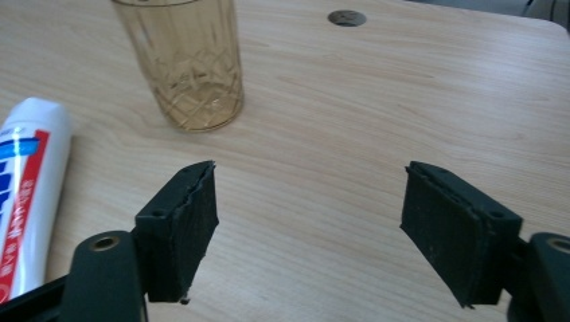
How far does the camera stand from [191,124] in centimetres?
23.3

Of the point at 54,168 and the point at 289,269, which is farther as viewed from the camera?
the point at 54,168

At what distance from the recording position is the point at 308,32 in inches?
13.71

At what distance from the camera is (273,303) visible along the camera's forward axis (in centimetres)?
15.4

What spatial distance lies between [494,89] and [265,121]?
21.6 centimetres

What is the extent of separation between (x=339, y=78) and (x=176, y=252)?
0.833 feet

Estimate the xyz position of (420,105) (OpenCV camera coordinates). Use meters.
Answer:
(0.120, -0.049, 0.258)

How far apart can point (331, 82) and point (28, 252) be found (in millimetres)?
255

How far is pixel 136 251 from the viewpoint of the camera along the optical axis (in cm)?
6.3

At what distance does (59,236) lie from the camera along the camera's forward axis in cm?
18.0

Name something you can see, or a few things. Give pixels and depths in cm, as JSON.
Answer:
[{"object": "cup", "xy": [184, 61], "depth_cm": 19.7}, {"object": "tube", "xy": [23, 181], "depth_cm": 17.2}]

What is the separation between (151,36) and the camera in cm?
18.2

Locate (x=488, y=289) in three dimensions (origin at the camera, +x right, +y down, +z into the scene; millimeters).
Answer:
(48, 30, 68)

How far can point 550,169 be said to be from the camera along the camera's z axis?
0.209 m

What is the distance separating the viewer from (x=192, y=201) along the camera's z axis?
0.077 metres

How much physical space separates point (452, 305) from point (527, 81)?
0.247 metres

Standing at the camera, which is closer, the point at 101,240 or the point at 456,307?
the point at 101,240

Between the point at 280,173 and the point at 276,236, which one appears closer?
the point at 276,236
